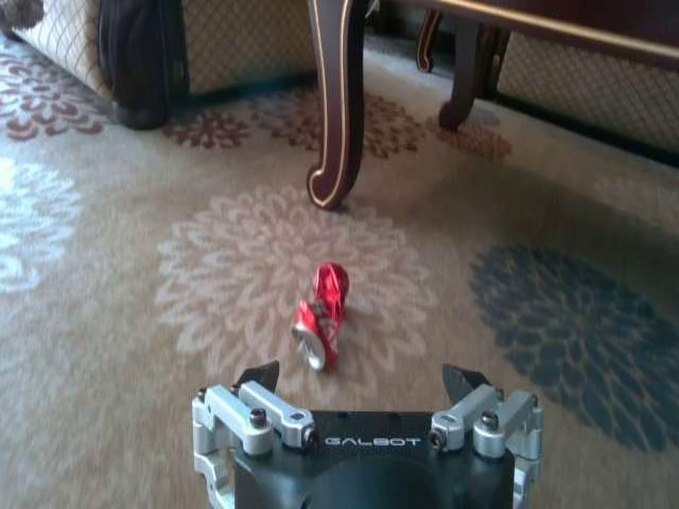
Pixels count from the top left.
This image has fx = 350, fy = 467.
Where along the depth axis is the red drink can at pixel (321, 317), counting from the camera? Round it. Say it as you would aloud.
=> forty-three centimetres
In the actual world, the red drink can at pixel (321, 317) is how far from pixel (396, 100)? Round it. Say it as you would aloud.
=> one hundred five centimetres
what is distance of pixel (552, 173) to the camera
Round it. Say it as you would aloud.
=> one hundred three centimetres
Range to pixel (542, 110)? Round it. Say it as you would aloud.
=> one hundred forty-five centimetres
